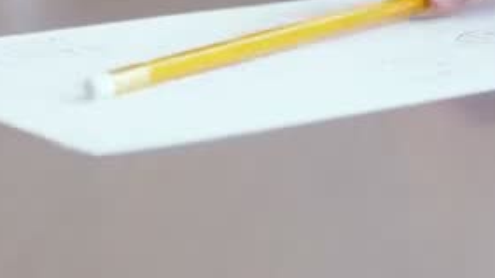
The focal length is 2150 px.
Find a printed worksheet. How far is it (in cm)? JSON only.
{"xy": [257, 84], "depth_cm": 71.8}
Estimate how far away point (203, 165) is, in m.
0.64
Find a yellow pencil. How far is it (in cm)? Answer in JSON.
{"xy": [252, 48], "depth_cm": 74.6}
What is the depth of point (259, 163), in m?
0.64
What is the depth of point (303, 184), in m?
0.62
